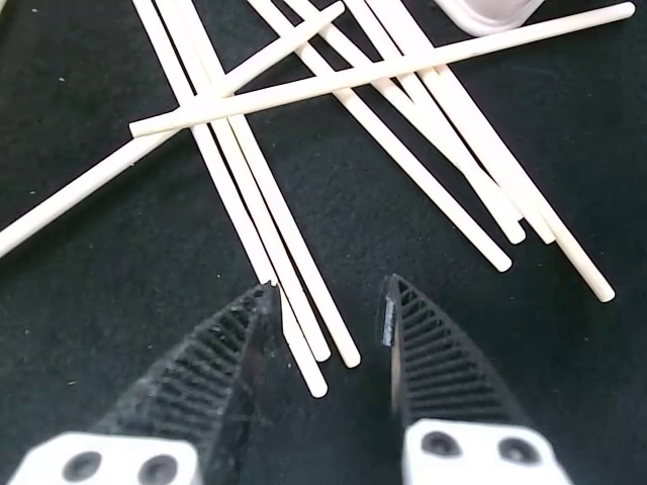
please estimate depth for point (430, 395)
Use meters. 0.094 meters
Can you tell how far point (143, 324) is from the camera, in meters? 0.159 meters
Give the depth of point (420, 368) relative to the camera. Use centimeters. 10.2 centimeters
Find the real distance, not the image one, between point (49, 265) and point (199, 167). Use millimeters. 60 millimeters
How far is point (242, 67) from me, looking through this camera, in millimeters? 158 millimeters
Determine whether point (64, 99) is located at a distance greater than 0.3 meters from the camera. no
